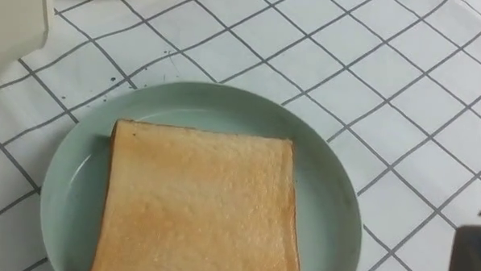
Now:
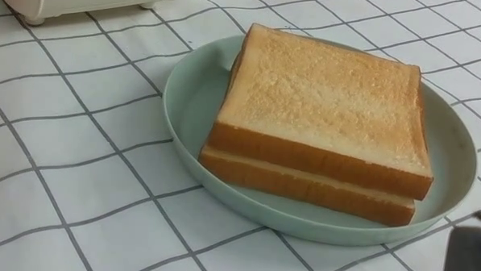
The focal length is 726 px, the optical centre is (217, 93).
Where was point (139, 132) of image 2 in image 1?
[20, 252]
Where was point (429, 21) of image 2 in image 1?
[314, 6]
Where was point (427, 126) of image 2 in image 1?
[314, 177]
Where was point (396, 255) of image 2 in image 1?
out of view
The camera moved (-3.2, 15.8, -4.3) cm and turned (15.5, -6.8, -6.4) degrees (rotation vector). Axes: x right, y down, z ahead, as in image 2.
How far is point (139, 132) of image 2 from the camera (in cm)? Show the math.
Match in image 1: (20, 252)
Lens distortion: small
Corrected for the turn = (20, 252) rotated by (-15.5, 6.8, 6.4) degrees = (67, 447)
Disparity in y = 447 - 132 = 315 px
Pixels from centre = 447 - 93 = 354 px
Depth = (focal length · move down - pixels from centre · move ahead) / disparity = (726 · 15.8 - 354 · (-4.3)) / 315 = (11470.8 - (-1522.2)) / 315 = 12993 / 315 = 41.2 cm
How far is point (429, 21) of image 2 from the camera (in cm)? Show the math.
Match in image 1: (314, 6)
Lens distortion: small
Corrected for the turn = (314, 6) rotated by (-15.5, 6.8, 6.4) degrees = (403, 221)
Disparity in y = 221 - 21 = 200 px
Pixels from centre = 221 - 93 = 128 px
Depth = (focal length · move down - pixels from centre · move ahead) / disparity = (726 · 15.8 - 128 · (-4.3)) / 200 = (11470.8 - (-550.4)) / 200 = 12021.2 / 200 = 60.1 cm
